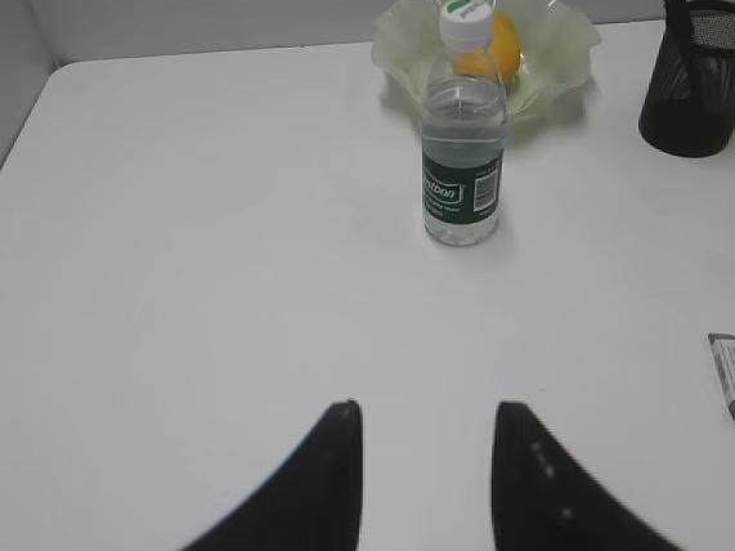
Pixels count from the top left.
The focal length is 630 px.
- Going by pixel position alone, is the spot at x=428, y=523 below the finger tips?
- Yes.
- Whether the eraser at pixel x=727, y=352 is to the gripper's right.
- Yes.
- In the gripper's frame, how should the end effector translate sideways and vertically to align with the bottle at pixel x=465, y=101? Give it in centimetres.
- Right by 2.9 centimetres and up by 3.7 centimetres.
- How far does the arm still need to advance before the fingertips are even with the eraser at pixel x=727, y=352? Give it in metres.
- 0.263 metres.
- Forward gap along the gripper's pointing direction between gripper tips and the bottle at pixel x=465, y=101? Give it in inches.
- 12.5 inches.
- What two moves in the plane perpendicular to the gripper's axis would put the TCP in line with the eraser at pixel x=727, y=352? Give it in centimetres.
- Right by 19.6 centimetres and down by 11.2 centimetres.
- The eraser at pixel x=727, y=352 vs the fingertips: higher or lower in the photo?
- Higher.
